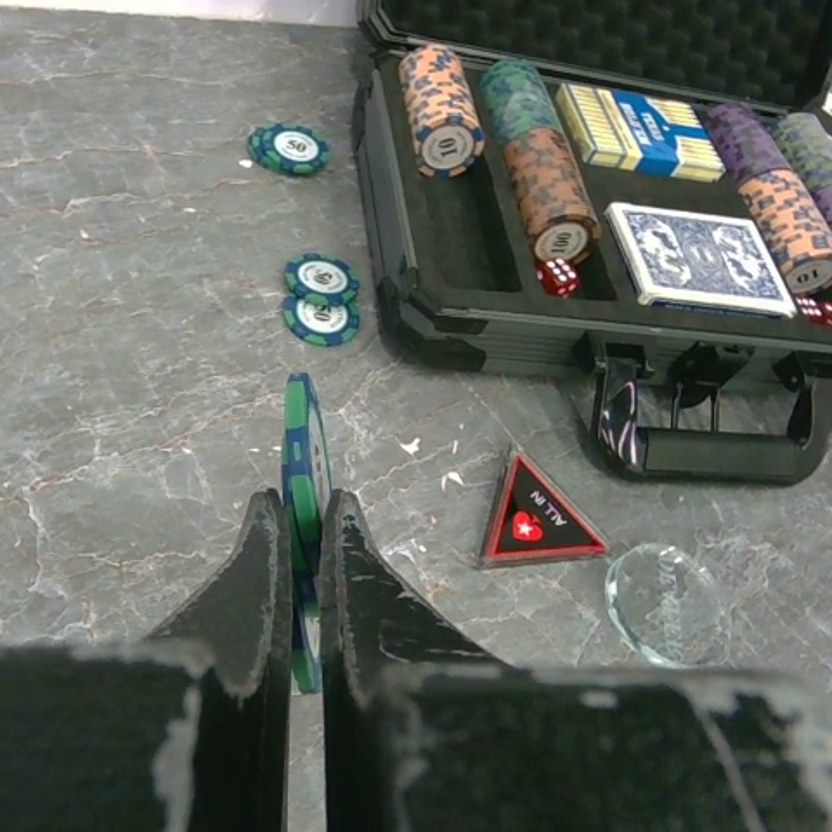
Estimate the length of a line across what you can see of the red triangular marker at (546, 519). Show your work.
Actual size ~ 5.2 cm
Opposite edges: (492, 506), (598, 533)
Size in the image = sqrt((598 - 492)**2 + (533 - 506)**2) = 109 px
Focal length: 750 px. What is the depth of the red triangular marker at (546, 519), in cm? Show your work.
Depth = focal length * actual size / size in the image = 750 * 5.2 / 109 = 35.8 cm
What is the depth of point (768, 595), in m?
0.359
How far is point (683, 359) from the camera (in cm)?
37.9
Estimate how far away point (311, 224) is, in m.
0.425
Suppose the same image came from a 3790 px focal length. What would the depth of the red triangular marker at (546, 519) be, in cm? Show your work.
Depth = focal length * actual size / size in the image = 3790 * 5.2 / 109 = 180.8 cm
